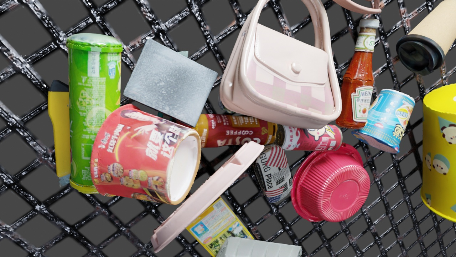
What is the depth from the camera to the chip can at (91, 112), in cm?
46.8
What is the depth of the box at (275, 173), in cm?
62.8
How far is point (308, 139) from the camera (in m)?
0.609
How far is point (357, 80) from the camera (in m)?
0.601
